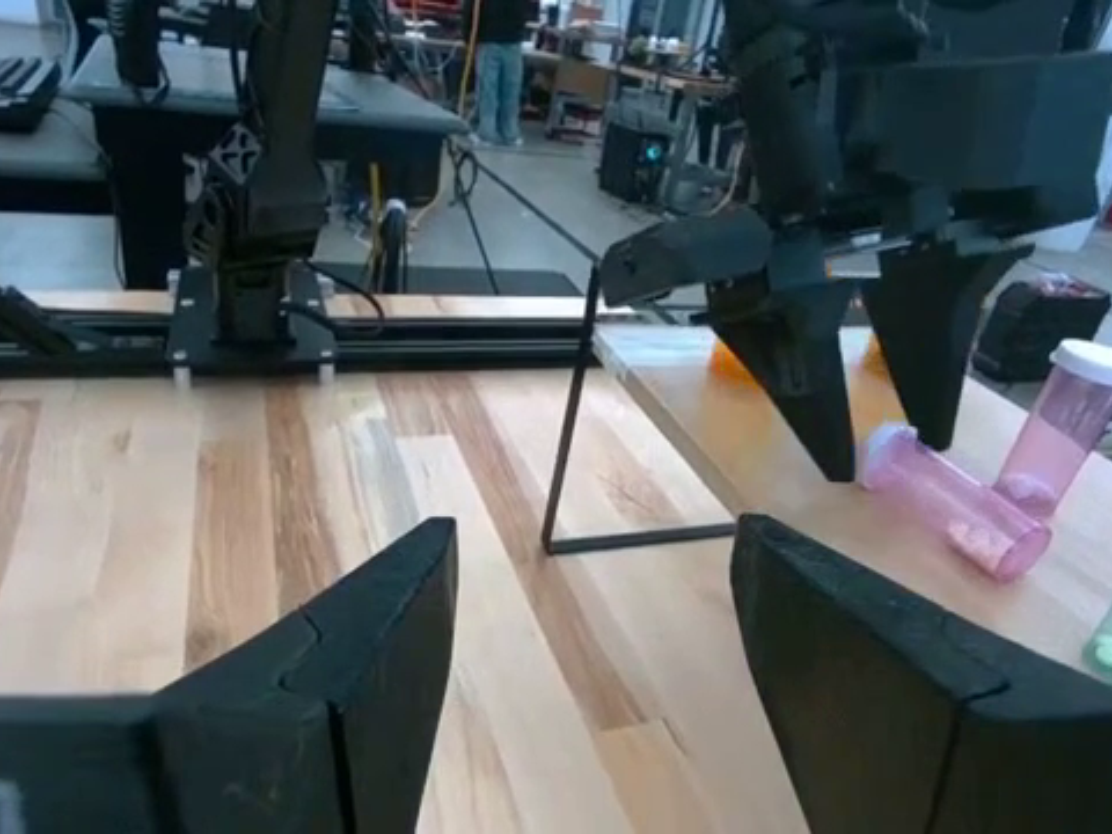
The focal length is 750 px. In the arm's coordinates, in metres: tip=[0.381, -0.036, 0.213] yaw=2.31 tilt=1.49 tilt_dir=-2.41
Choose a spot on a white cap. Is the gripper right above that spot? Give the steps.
White cap: pixel (1089, 360)
Where the gripper would land: below the image
Gap right in the image ≈ 0.186 m
Gap up in the image ≈ 0.154 m
Image right, in the arm's axes = (cos(yaw), sin(yaw)) = (cos(2.31), sin(2.31)) = (-0.674, 0.739)
Image up, in the arm's axes = (-sin(yaw), cos(yaw)) = (-0.739, -0.674)
Move = gap right × image right + gap up × image up = 0.186 × (-0.674, 0.739) + 0.154 × (-0.739, -0.674) = (-0.239, 0.034) m
Goal = tip + move = (0.381, -0.036) + (-0.239, 0.034) = (0.142, -0.002) m
Distance to move = √((-0.239)² + 0.034²) = 0.241 m
Lined up (within 0.02 m)? 0.241 ≥ 0.02, so no
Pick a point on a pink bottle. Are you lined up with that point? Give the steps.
Pink bottle: pixel (988, 531)
Where the gripper would land: below the image
Gap right in the image ≈ 0.150 m
Gap up in the image ≈ 0.120 m
Image right, in the arm's axes = (cos(yaw), sin(yaw)) = (cos(2.31), sin(2.31)) = (-0.674, 0.739)
Image up, in the arm's axes = (-sin(yaw), cos(yaw)) = (-0.739, -0.674)
Move = gap right × image right + gap up × image up = 0.150 × (-0.674, 0.739) + 0.120 × (-0.739, -0.674) = (-0.190, 0.030) m
Goal = tip + move = (0.381, -0.036) + (-0.190, 0.030) = (0.191, -0.006) m
Distance to move = √((-0.190)² + 0.030²) = 0.192 m
Lined up (within 0.02 m)? 0.192 ≥ 0.02, so no
